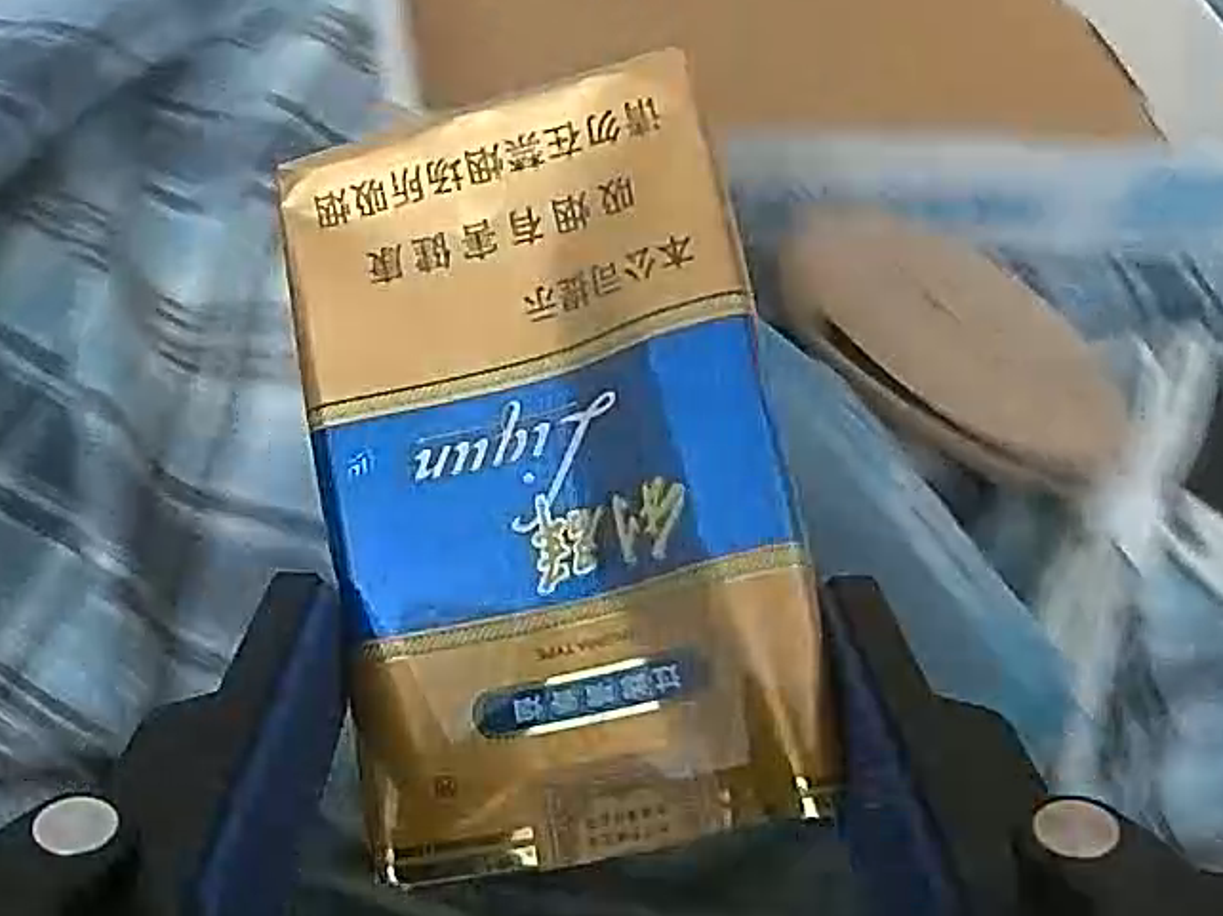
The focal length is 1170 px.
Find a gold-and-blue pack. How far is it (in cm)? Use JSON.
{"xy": [580, 598], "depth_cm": 11.0}
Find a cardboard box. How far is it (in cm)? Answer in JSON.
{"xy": [919, 14], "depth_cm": 35.2}
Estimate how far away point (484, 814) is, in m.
0.106
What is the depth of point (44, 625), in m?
0.183
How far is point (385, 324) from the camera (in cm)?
12.2
